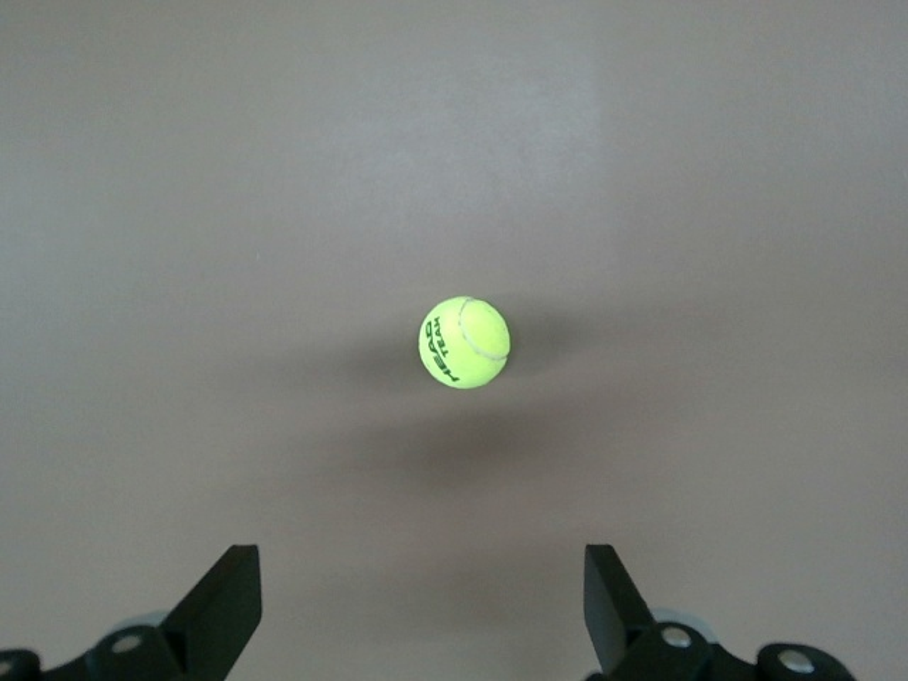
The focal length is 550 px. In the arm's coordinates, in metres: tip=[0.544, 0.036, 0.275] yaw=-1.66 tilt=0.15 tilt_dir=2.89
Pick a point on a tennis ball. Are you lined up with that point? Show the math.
Tennis ball: pixel (464, 339)
Spot straight below the gripper: (450, 362)
Gap right in the image: about 0.010 m
Gap up in the image: about 0.016 m
Image right, in the arm's axes = (cos(yaw), sin(yaw)) = (cos(-1.66), sin(-1.66)) = (-0.089, -0.996)
Image up, in the arm's axes = (-sin(yaw), cos(yaw)) = (0.996, -0.089)
Move = gap right * image right + gap up * image up = 0.010 * (-0.089, -0.996) + 0.016 * (0.996, -0.089) = (0.015, -0.011) m
New position = tip + move = (0.544, 0.036) + (0.015, -0.011) = (0.559, 0.025) m
Length of the move = sqrt(0.015^2 + (-0.011)^2) = 0.019 m
Lined up (within 0.02 m)? 0.019 < 0.02, so yes
